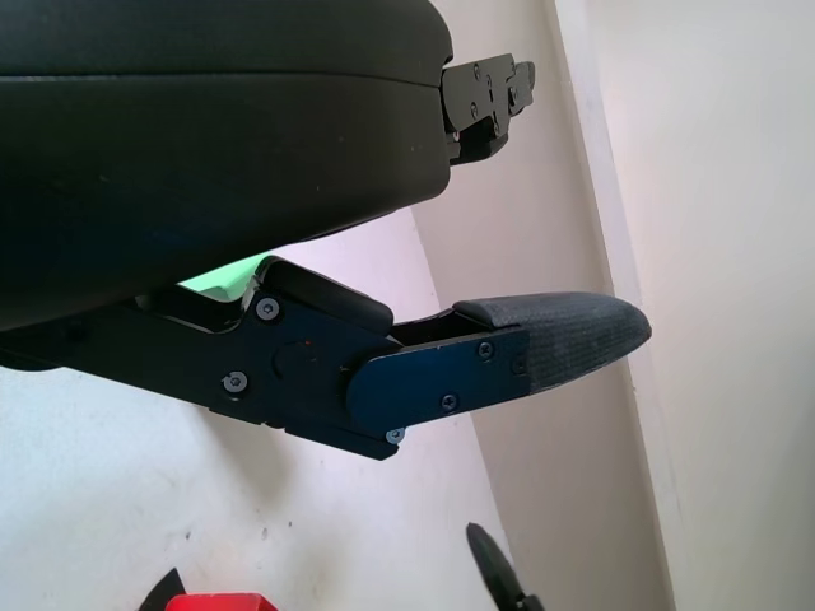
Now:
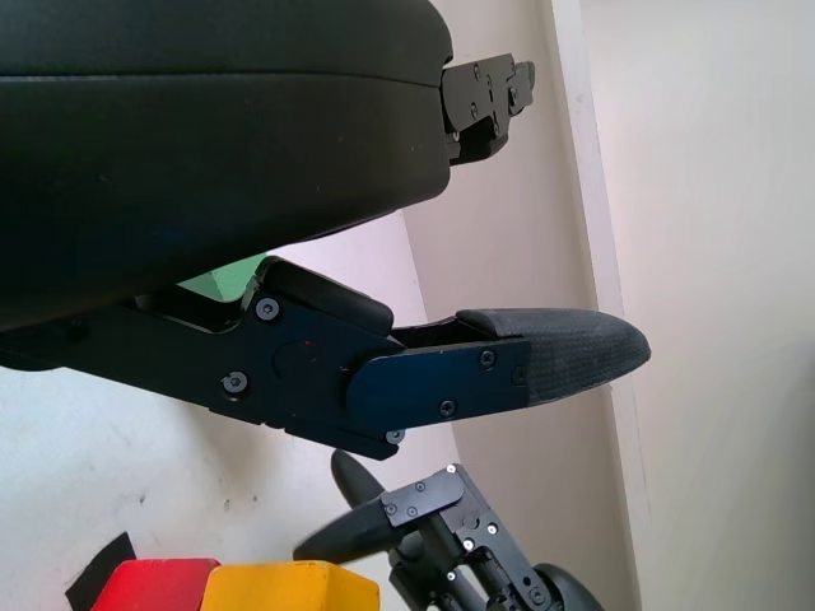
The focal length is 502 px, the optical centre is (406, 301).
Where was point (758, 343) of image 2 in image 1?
[784, 335]
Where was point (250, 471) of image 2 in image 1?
[285, 497]
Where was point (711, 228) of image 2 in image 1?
[729, 223]
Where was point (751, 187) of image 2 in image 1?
[770, 180]
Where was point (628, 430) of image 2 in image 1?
[654, 429]
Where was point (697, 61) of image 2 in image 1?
[707, 56]
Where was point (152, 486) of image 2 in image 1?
[195, 522]
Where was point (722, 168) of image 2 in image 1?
[738, 162]
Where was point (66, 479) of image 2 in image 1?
[119, 524]
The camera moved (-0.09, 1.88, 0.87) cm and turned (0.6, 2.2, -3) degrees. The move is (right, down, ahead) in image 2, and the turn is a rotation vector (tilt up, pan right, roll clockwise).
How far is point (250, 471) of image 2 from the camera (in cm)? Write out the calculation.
Match in image 1: (285, 497)
Lens distortion: small
Without the rotation = (285, 497) rotated by (-0.6, -2.2, 3) degrees = (253, 498)
Shift in y = 498 - 471 = 27 px
Pixels from centre = 498 - 301 = 197 px
Depth = (focal length · move down - pixels from centre · move ahead) / shift = (502 · 1.88 - 197 · 0.87) / 27 = (943.76 - 171.39) / 27 = 772.37 / 27 = 28.6 cm
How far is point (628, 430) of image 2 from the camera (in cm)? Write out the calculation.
Match in image 1: (654, 429)
Lens distortion: small
Without the rotation = (654, 429) rotated by (-0.6, -2.2, 3) degrees = (624, 444)
Shift in y = 444 - 430 = 14 px
Pixels from centre = 444 - 301 = 143 px
Depth = (focal length · move down - pixels from centre · move ahead) / shift = (502 · 1.88 - 143 · 0.87) / 14 = (943.76 - 124.41) / 14 = 819.35 / 14 = 58.5 cm
